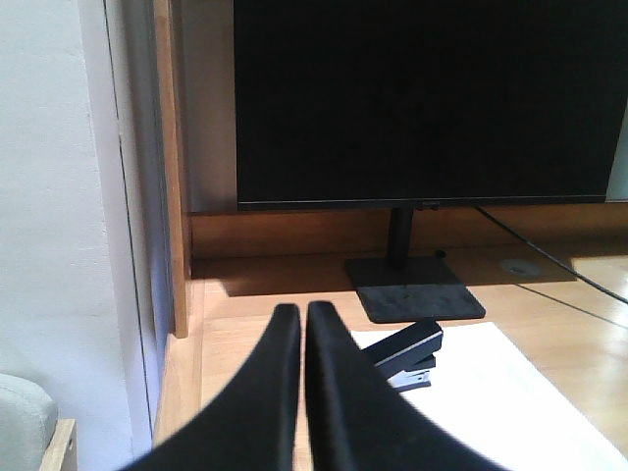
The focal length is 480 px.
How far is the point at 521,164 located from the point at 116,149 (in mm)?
534

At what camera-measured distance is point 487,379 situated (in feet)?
1.886

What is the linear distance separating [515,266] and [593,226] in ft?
0.751

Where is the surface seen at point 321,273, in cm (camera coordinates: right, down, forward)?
(3.4, 9.3, 80.5)

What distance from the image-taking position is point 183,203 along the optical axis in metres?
0.634

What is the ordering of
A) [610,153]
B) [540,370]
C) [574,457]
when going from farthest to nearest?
[610,153]
[540,370]
[574,457]

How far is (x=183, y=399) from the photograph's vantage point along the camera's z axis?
0.523 meters

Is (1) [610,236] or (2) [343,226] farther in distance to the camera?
(1) [610,236]

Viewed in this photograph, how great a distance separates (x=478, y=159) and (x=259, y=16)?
1.122 feet

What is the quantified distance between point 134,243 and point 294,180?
0.798 ft

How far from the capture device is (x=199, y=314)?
68.1cm

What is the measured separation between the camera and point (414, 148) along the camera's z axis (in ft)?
2.107

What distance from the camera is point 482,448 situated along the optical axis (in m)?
0.477

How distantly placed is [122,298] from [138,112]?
246 millimetres

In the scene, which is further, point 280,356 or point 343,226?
point 343,226

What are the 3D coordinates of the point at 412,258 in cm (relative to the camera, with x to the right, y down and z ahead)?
(19.5, 7.2, 85.0)

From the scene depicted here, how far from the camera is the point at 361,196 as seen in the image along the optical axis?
2.148 feet

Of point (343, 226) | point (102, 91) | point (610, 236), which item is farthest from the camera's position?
point (610, 236)

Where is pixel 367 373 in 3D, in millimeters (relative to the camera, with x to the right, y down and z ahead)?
(12, 27, 85)

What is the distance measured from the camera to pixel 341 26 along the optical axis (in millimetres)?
575

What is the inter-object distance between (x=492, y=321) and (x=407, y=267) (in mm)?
166

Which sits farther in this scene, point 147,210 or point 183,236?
point 147,210

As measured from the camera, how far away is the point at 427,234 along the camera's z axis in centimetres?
89.5
